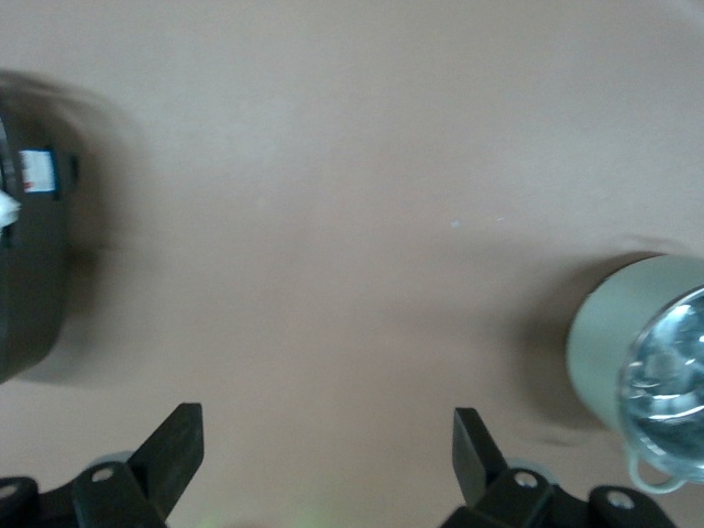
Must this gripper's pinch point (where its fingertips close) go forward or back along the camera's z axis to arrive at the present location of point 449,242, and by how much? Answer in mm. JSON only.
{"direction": "forward", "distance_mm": 402}

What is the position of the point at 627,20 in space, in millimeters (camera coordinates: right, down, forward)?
(328, -299, 510)

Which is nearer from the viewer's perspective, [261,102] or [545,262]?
[261,102]

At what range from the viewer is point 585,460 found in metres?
0.628

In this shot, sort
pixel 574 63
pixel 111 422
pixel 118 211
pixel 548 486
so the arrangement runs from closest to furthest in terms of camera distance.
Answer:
1. pixel 548 486
2. pixel 574 63
3. pixel 118 211
4. pixel 111 422

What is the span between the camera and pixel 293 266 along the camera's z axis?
57.5 cm

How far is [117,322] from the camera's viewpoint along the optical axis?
59.6 cm

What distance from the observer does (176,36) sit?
1.705ft

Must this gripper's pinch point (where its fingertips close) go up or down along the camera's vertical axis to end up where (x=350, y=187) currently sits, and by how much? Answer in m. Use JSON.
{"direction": "up", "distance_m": 0.167}

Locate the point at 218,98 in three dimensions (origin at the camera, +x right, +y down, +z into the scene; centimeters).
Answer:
(-17.3, -21.4, 53.4)

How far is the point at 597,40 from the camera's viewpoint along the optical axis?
0.514m

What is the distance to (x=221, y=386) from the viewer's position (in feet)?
2.011

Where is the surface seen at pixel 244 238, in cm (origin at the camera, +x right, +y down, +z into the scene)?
(-14.8, -4.1, 56.9)

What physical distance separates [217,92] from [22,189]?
240mm

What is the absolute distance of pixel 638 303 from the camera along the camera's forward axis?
46.8cm

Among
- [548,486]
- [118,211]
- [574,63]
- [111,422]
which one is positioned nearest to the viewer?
[548,486]

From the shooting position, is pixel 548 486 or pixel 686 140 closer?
pixel 548 486

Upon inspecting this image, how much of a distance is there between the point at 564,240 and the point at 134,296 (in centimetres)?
58.9

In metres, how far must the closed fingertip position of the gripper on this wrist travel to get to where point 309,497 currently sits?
0.566

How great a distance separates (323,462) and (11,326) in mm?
435

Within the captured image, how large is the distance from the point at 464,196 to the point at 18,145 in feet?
1.640

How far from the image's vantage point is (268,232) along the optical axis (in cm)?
56.6

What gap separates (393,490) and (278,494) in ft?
0.573

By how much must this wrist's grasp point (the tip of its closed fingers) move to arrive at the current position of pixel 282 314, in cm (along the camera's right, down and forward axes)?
(-9.1, 0.0, 42.5)

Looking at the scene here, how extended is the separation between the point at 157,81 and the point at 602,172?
57.6 centimetres

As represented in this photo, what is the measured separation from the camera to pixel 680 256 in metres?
0.520

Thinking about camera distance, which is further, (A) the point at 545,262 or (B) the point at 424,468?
(B) the point at 424,468
